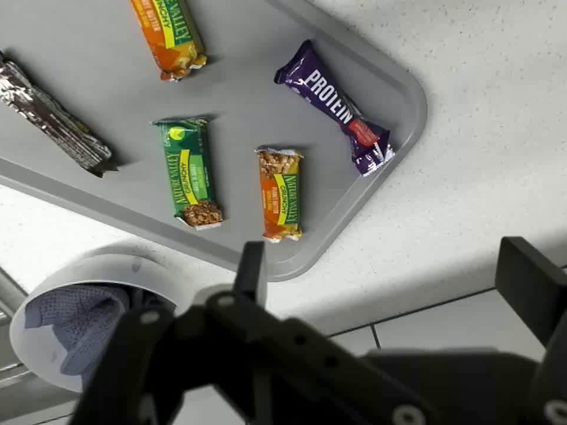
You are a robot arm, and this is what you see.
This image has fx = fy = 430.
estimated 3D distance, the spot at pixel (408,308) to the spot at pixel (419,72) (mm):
357
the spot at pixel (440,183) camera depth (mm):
511
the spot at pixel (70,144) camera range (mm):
409
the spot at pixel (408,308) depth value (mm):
638
